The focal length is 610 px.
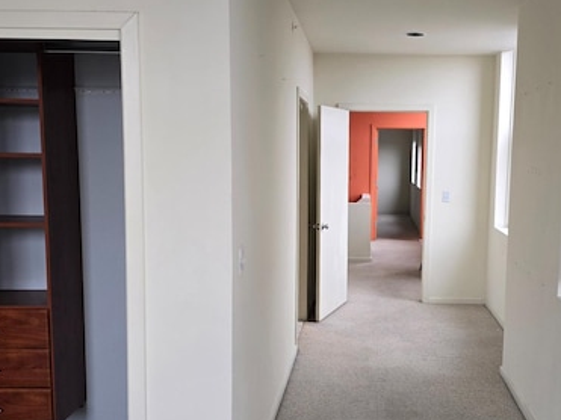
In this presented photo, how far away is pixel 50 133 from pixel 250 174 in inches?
34.6

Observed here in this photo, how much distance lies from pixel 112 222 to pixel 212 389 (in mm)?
1108

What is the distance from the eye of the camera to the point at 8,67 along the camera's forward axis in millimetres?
3020

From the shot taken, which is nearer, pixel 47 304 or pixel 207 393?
pixel 207 393

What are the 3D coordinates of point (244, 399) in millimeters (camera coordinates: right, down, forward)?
(-149, 804, 2600)

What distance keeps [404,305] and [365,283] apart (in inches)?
43.7

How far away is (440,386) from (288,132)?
1942 millimetres

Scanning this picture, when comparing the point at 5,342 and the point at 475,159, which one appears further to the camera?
the point at 475,159

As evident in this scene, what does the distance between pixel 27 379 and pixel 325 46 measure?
12.4 feet

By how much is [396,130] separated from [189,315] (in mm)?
12576

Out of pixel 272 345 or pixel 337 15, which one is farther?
pixel 337 15

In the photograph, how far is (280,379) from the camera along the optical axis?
376 centimetres

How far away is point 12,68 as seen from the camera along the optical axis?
302cm

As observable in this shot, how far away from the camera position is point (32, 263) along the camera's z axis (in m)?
3.10

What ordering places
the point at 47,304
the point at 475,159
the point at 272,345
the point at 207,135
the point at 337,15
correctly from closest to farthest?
the point at 207,135 < the point at 47,304 < the point at 272,345 < the point at 337,15 < the point at 475,159

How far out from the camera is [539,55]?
3.29 m

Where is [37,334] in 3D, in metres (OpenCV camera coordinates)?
(-1.06, 0.55, 2.84)

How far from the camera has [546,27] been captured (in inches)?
124

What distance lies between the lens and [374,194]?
10.1 meters

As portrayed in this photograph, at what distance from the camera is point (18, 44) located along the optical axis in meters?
2.78

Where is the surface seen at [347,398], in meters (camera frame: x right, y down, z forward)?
(0.42, 1.18, 3.78)

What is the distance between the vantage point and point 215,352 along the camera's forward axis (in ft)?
7.55

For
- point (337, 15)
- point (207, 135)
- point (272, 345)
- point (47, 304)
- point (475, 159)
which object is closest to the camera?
point (207, 135)
